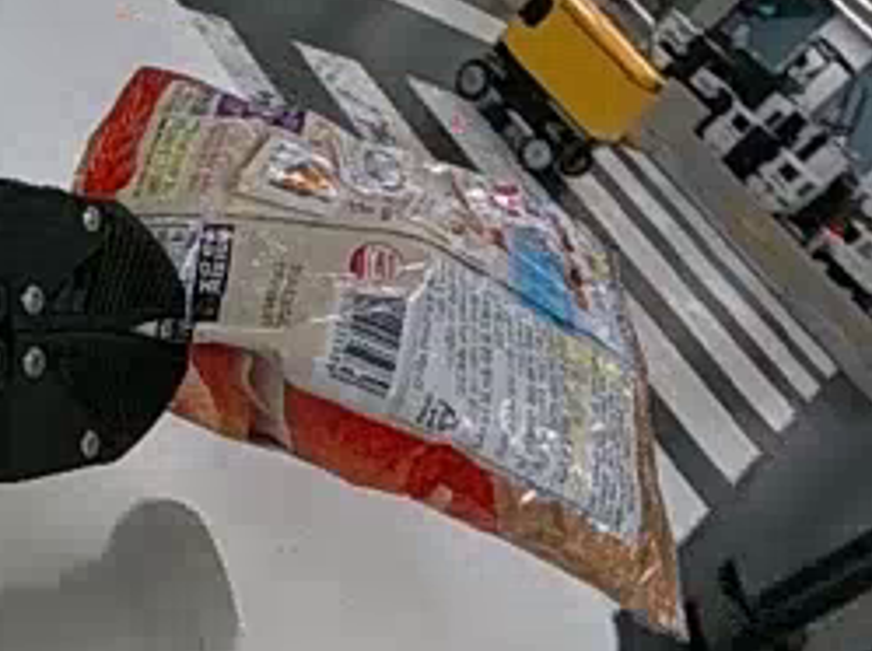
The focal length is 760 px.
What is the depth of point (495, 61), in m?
3.806
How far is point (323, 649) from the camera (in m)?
0.355
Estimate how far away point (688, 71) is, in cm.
822.9
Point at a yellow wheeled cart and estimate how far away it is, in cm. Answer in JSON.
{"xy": [565, 75], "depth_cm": 366.4}
